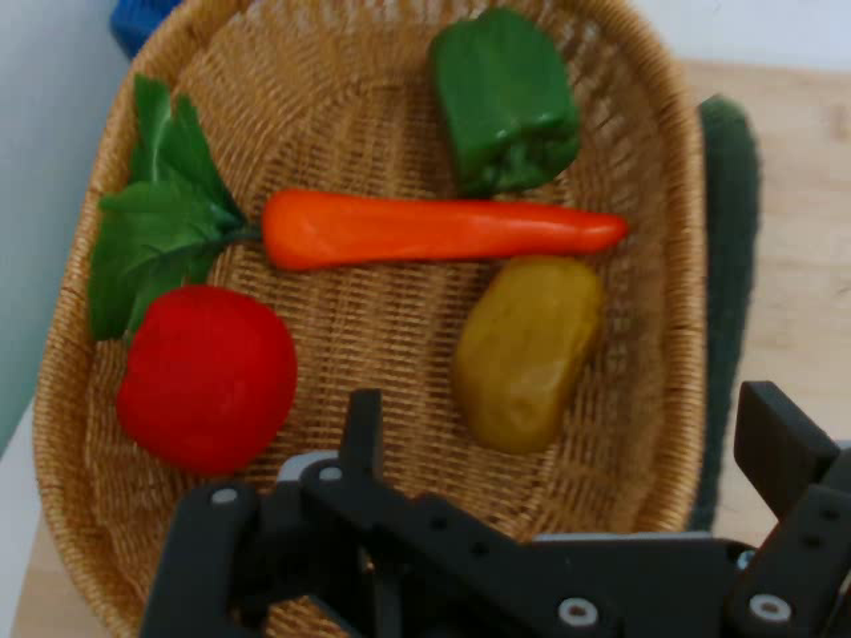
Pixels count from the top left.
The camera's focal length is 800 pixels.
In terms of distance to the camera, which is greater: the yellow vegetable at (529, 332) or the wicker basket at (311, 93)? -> The wicker basket is farther.
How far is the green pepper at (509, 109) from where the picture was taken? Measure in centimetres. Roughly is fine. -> Maybe 37 centimetres.
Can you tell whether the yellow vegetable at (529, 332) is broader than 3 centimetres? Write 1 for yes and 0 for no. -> 1
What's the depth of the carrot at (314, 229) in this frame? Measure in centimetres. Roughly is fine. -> It's 38 centimetres away.
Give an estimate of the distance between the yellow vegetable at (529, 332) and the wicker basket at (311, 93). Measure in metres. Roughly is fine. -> About 0.20 metres.
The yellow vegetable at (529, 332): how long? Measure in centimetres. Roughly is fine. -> Roughly 9 centimetres at its longest.
